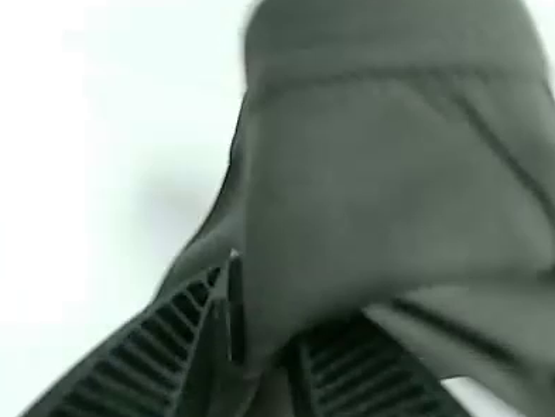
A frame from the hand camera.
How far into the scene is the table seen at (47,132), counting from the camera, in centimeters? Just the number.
28.1
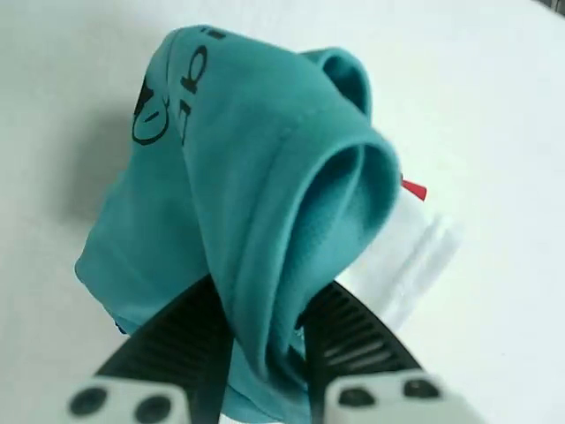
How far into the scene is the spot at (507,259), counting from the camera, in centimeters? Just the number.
33.5
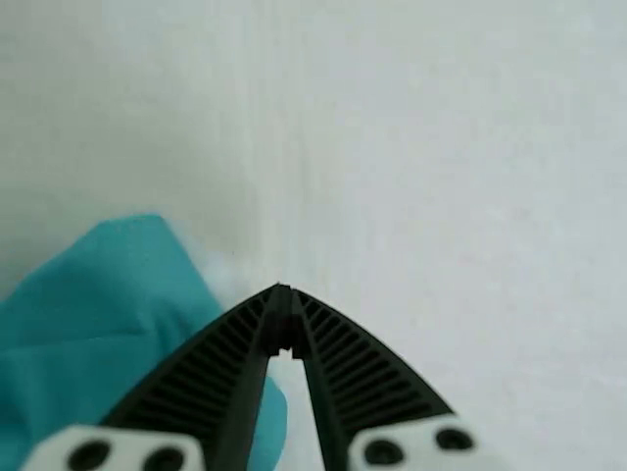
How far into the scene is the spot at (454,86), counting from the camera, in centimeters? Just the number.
12.9
